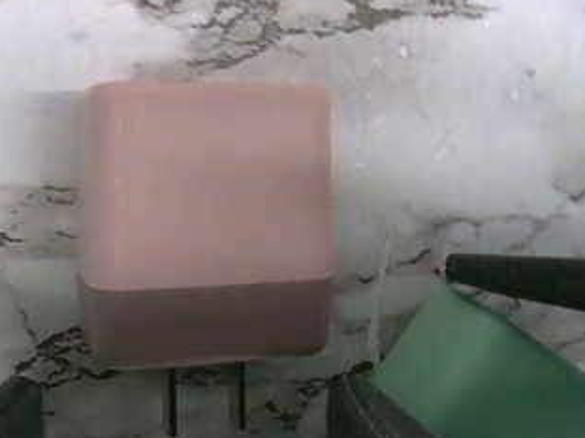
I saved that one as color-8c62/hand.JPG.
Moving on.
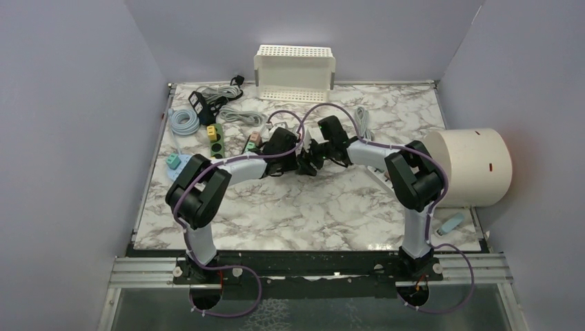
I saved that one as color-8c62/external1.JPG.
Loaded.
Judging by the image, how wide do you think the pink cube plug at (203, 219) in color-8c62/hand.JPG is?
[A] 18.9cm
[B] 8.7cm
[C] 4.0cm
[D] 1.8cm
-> [C]
